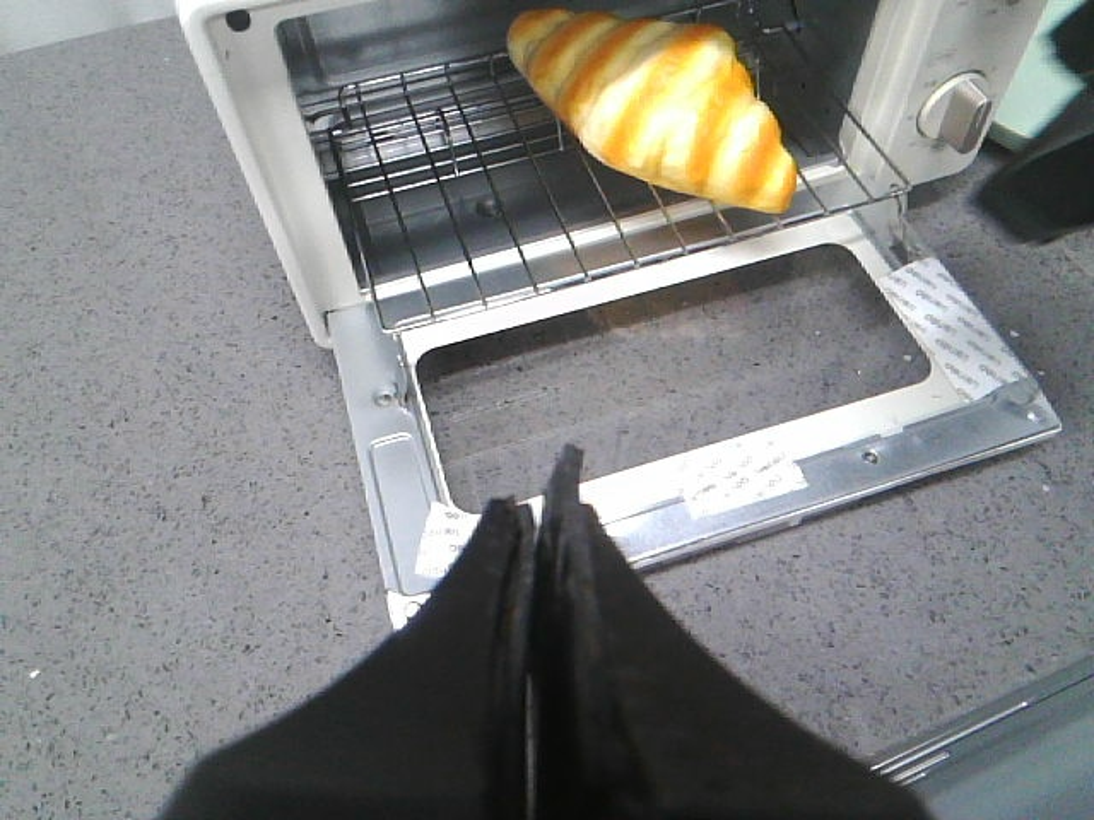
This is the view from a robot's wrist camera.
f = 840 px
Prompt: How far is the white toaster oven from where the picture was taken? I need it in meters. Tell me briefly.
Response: Close to 0.399 metres.

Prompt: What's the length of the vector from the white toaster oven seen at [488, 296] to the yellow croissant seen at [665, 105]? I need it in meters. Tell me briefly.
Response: That's roughly 0.118 metres.

